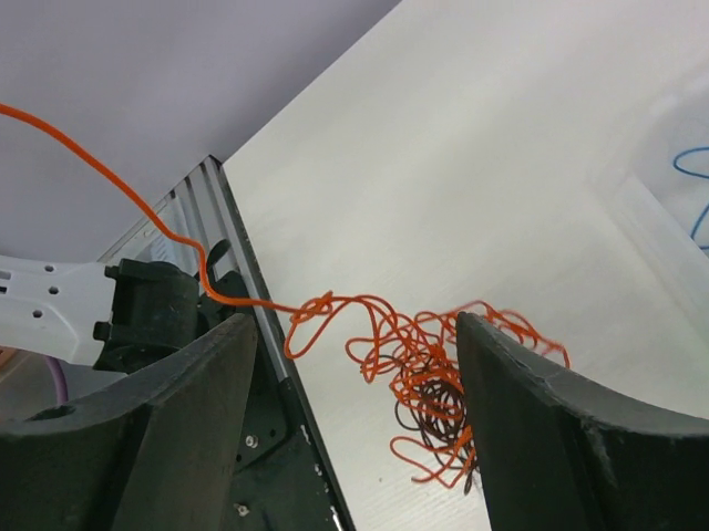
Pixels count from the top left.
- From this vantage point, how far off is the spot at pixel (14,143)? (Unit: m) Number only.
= 0.551
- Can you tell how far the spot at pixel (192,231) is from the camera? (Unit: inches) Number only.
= 23.5
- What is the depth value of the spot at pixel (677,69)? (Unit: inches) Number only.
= 13.7
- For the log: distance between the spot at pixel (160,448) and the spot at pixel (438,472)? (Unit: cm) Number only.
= 28.5
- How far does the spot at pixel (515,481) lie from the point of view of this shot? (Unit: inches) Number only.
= 3.7
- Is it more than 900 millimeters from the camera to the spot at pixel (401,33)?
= No.
